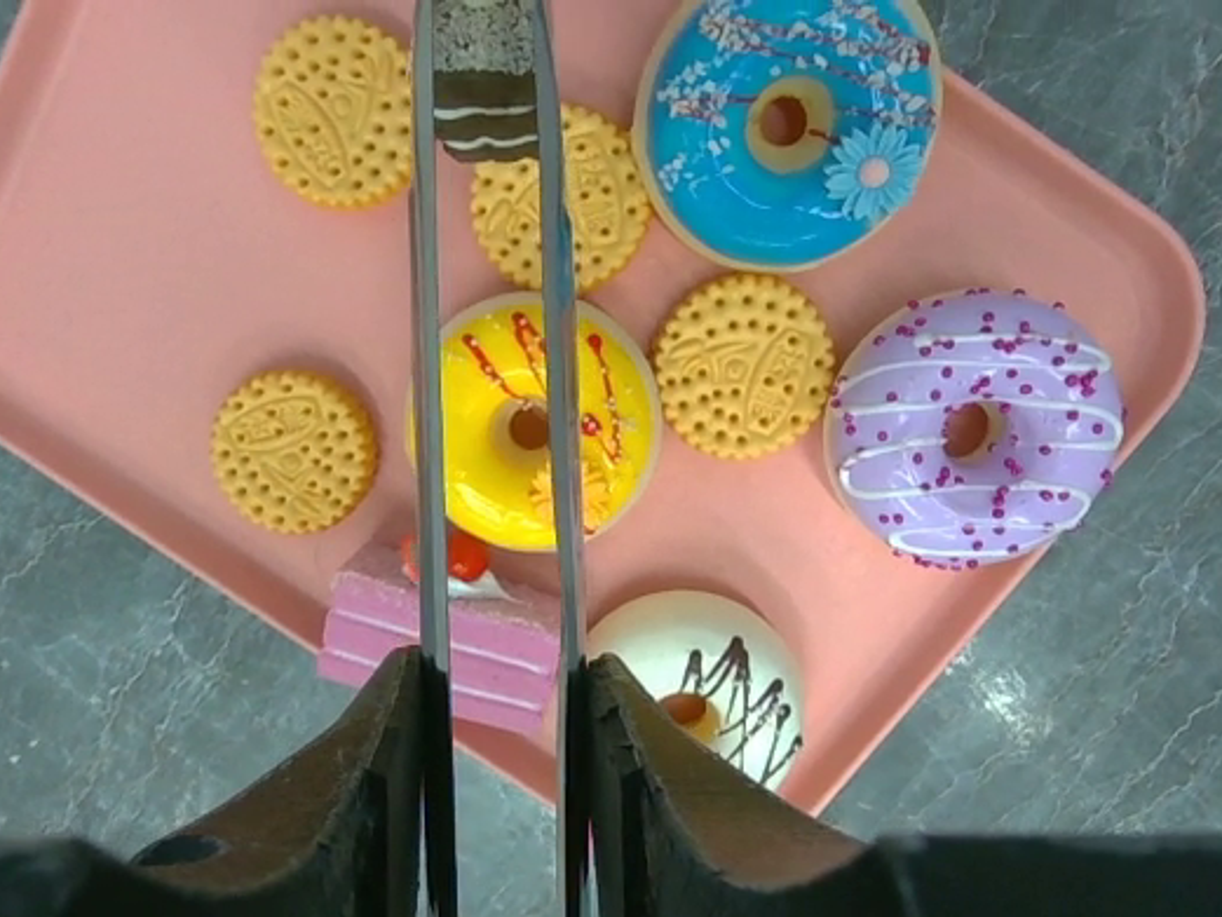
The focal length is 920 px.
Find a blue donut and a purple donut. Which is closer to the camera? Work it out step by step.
Blue donut: at (761, 200), depth ≈ 21.0 cm
Purple donut: at (974, 420), depth ≈ 23.4 cm
Compare the depths: 21.0 < 23.4
Answer: blue donut
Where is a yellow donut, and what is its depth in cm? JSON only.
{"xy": [500, 503], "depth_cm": 24.1}
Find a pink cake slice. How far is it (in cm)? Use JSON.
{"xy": [505, 639], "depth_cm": 25.0}
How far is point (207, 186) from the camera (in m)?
0.257
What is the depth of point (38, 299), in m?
0.270
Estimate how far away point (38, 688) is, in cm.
30.9
